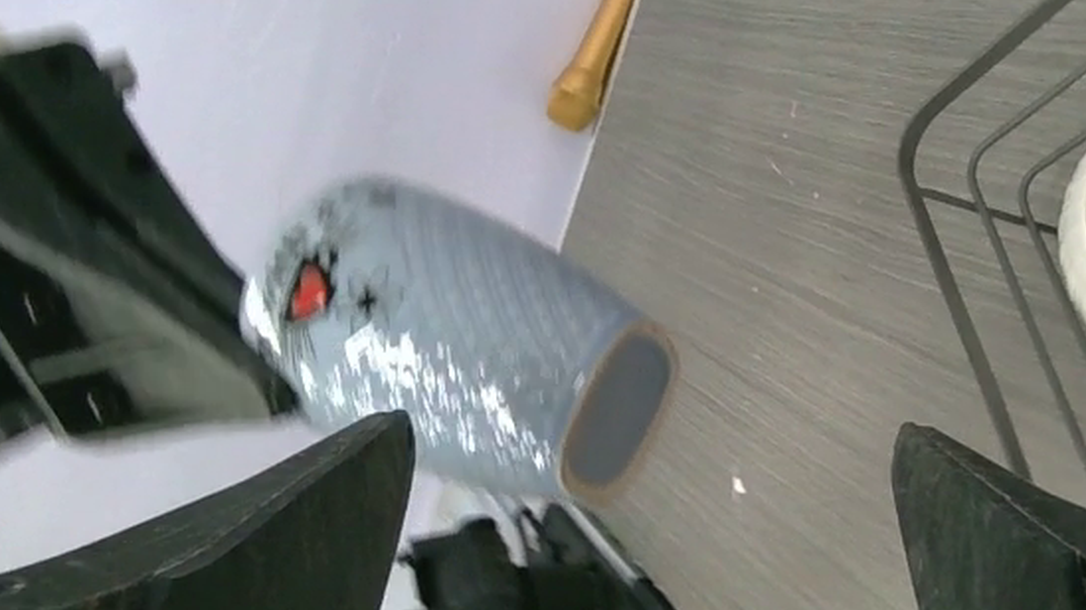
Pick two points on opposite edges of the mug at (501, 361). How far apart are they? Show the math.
Physical span ≈ 9.7 cm
Endpoints: (268, 265), (654, 424)
Span in pixels = sqrt((654 - 268)^2 + (424 - 265)^2) = 417 px
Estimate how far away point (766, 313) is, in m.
0.55
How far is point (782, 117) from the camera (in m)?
0.56
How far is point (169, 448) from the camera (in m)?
0.74
